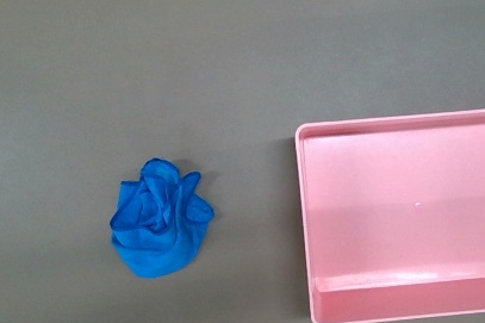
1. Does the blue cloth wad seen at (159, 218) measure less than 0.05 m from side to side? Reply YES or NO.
NO
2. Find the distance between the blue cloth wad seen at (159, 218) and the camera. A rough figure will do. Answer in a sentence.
Relative to the camera, the blue cloth wad seen at (159, 218) sits at a depth of 60 cm.
